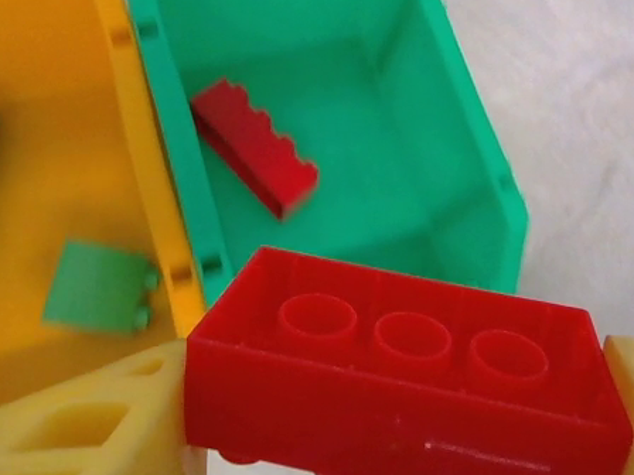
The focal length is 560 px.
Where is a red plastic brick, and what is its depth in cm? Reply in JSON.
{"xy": [430, 390], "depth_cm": 6.9}
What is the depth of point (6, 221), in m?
0.237
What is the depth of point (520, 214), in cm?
21.4
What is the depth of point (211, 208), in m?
0.184
